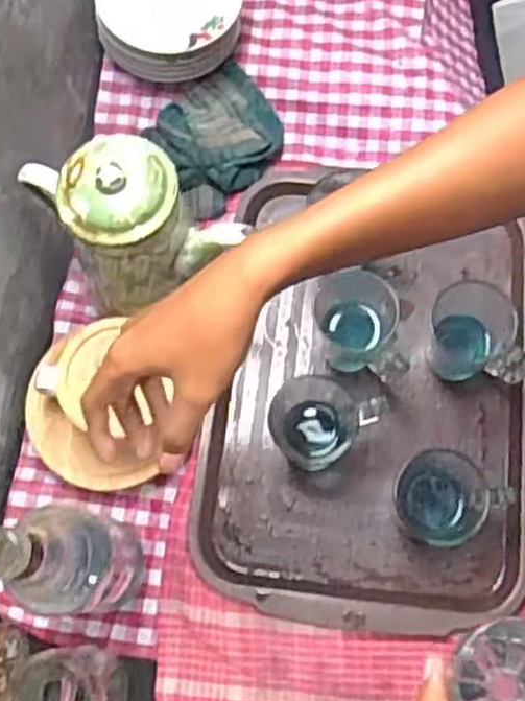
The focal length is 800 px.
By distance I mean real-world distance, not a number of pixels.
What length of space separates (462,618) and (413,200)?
0.419 metres

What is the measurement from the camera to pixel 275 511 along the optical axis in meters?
0.758

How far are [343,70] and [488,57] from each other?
0.691 m

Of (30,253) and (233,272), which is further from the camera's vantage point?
(30,253)

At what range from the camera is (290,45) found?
867 mm

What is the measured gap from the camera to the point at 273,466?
0.767 m

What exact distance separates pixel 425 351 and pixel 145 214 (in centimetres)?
32.3

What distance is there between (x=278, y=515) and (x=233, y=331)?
0.353m

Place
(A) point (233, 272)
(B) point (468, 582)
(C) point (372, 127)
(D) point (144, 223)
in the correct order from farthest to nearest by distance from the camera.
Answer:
(C) point (372, 127) → (B) point (468, 582) → (D) point (144, 223) → (A) point (233, 272)

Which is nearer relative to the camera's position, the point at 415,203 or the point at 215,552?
the point at 415,203

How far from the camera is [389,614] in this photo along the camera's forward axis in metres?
0.719

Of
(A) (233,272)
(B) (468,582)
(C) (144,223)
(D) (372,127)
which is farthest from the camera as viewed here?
(D) (372,127)

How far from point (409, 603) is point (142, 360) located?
0.384 metres

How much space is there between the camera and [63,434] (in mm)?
720

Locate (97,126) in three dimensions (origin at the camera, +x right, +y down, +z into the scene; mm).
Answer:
(-180, -243, 861)

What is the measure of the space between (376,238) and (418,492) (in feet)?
1.058

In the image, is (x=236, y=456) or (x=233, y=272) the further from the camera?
(x=236, y=456)

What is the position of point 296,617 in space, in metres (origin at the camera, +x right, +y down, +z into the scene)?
(0.030, 0.230, 0.725)

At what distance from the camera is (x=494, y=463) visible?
76.3 cm

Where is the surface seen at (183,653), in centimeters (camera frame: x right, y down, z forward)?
(-6.8, 25.8, 72.7)

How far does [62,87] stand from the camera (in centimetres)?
77.2

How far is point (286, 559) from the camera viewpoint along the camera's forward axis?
746 millimetres

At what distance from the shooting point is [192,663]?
72.6 cm
